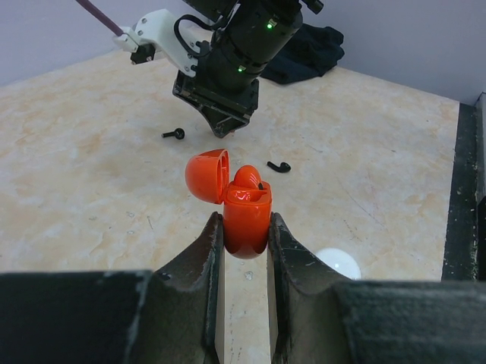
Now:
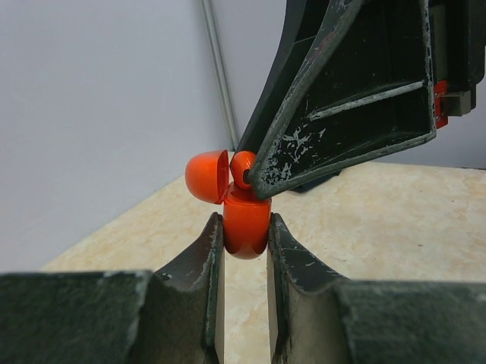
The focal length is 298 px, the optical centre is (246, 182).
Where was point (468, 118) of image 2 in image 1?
[463, 45]
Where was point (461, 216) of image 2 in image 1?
[432, 134]
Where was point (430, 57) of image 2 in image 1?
moved
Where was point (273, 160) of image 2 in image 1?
moved
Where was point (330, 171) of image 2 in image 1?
moved
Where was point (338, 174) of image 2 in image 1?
[321, 75]
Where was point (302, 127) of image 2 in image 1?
moved
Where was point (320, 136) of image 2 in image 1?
moved
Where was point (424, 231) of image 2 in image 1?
[398, 140]
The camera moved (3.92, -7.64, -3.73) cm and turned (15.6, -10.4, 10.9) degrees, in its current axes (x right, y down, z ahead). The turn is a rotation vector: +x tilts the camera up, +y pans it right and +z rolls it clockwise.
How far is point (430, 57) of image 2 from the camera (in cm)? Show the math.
Match in image 1: it moved, so can't triangulate
Estimated depth ~ 11.0 cm
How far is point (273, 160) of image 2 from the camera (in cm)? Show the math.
Match in image 1: it moved, so can't triangulate
Estimated depth ~ 11.2 cm
